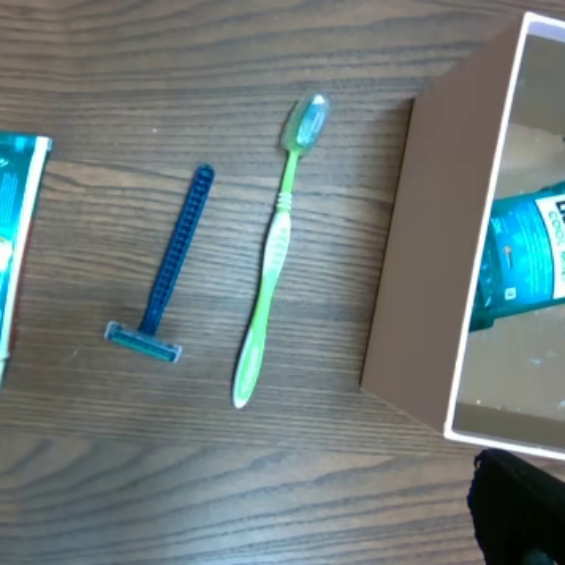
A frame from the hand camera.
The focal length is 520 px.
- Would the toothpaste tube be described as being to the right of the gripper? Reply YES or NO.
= NO
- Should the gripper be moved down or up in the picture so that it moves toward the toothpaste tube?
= up
